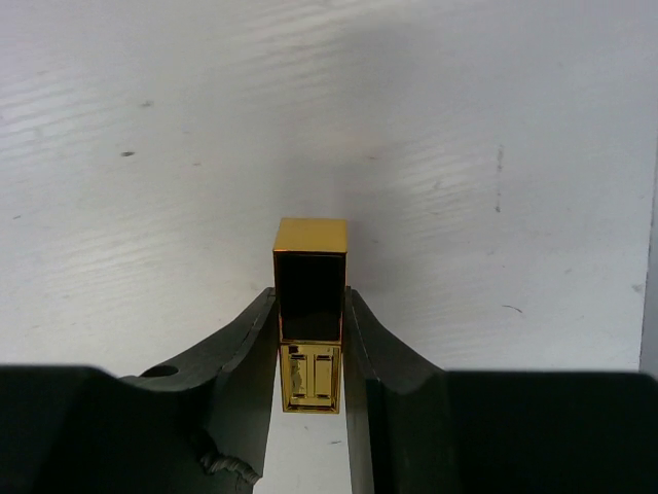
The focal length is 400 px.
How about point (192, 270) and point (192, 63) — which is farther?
point (192, 270)

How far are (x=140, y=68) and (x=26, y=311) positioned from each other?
5.24 inches

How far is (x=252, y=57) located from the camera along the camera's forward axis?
13.5cm

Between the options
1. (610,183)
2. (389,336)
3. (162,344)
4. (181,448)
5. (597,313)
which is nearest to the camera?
(181,448)

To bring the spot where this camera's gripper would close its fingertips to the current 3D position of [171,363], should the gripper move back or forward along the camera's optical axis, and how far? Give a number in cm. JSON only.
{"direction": "back", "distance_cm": 6.9}

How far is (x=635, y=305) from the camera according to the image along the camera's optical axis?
165mm

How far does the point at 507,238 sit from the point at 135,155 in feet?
0.482

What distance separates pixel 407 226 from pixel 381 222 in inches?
0.40

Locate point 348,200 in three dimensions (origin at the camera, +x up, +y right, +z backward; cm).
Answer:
(2.0, 0.7, -15.4)

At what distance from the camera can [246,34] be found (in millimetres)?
132

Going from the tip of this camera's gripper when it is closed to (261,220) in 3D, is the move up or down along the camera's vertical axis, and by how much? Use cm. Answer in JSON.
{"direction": "up", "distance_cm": 2.9}

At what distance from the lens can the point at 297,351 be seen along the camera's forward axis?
141 mm

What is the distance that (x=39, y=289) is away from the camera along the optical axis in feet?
0.608

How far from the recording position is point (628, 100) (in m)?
0.132

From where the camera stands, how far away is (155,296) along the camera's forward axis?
0.182 metres

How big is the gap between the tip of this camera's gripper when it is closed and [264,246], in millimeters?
32

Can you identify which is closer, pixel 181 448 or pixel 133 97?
pixel 181 448

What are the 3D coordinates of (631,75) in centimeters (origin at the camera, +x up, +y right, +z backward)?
(5.7, 9.8, -12.9)

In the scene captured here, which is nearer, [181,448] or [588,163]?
[181,448]

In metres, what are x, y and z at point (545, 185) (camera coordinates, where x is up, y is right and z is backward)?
(0.025, 0.079, -0.146)

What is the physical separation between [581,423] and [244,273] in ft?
0.498

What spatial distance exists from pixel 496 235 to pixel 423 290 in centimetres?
3.7

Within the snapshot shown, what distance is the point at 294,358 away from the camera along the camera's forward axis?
143mm

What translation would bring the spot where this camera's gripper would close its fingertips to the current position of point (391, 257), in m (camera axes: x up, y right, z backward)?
(0.015, 0.031, -0.014)

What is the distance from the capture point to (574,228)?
0.152 metres

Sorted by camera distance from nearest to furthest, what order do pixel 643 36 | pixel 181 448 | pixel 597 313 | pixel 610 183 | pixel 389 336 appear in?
1. pixel 181 448
2. pixel 389 336
3. pixel 643 36
4. pixel 610 183
5. pixel 597 313

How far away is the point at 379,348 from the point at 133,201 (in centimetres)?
12.3
